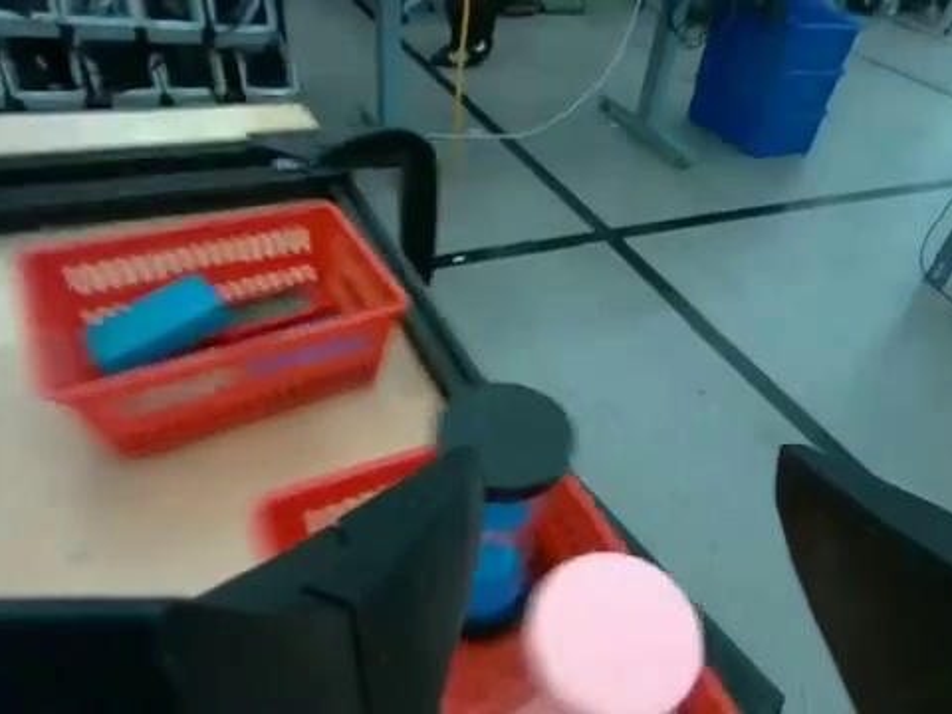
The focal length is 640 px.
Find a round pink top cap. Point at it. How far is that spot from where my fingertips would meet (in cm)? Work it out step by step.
Where the fingertips would meet: at (629, 470), depth ≈ 10.9 cm
Round pink top cap: at (613, 635), depth ≈ 15.4 cm
Forward = object depth − fingertip depth = 15.4 − 10.9 = 4.5 cm
Right of the fingertips ≈ 0.1 cm
Down from the fingertips ≈ 4.8 cm
Distance = √(forward² + right² + down²) = √(4.5² + 0.1² + 4.8²) = 6.6 cm
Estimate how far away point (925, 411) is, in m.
1.692
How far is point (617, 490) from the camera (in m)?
1.359
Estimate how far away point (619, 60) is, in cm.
350.9
